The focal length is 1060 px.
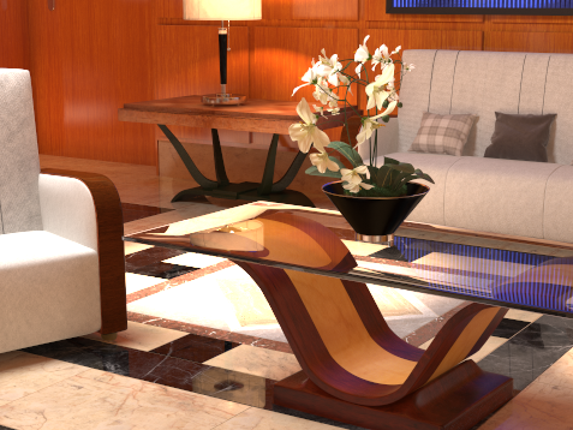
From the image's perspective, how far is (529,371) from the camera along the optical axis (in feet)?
11.6

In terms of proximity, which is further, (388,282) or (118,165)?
(118,165)

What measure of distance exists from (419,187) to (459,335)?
1.83 ft

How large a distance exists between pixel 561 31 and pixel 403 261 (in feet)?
10.3

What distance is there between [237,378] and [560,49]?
10.2 ft

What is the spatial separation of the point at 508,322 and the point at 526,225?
1.21 meters

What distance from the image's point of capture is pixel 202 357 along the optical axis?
3.71 metres

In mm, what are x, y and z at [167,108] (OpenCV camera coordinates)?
(-684, -613, 6166)

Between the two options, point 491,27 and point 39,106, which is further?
point 39,106

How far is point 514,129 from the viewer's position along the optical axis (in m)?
5.50

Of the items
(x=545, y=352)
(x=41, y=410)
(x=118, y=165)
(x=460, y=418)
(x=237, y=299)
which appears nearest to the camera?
(x=460, y=418)

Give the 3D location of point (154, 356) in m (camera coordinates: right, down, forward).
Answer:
(-0.46, 0.49, 3.73)

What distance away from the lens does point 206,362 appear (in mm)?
3660

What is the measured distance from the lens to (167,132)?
6.33 metres

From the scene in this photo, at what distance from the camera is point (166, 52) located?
7.18 m

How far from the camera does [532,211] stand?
5.15 meters

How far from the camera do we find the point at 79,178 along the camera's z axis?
382 cm

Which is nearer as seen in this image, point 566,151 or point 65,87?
point 566,151

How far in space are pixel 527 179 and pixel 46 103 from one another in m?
4.50

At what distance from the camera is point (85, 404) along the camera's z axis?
3293mm

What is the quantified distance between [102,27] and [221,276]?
3734 mm

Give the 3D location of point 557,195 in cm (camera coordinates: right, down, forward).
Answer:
(130, -10, 507)

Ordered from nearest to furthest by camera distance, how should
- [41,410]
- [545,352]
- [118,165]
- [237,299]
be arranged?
[41,410]
[545,352]
[237,299]
[118,165]
